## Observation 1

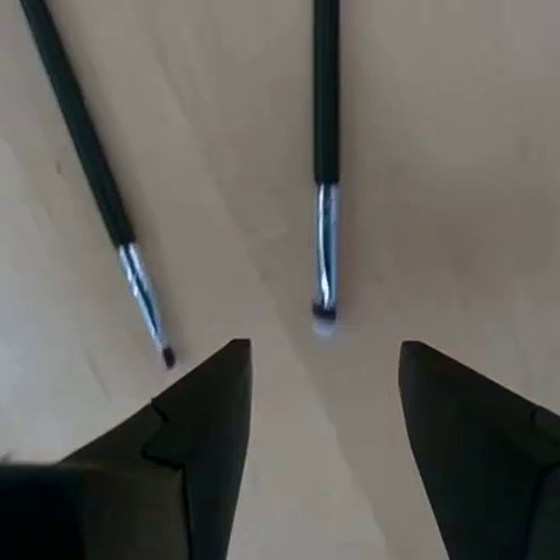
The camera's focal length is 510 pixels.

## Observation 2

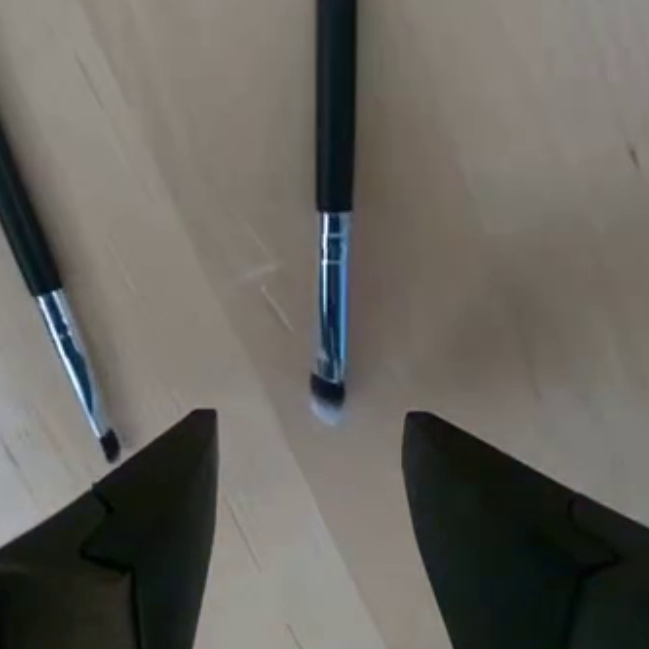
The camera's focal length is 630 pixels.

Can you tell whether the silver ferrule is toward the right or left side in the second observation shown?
left
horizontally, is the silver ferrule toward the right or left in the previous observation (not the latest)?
left
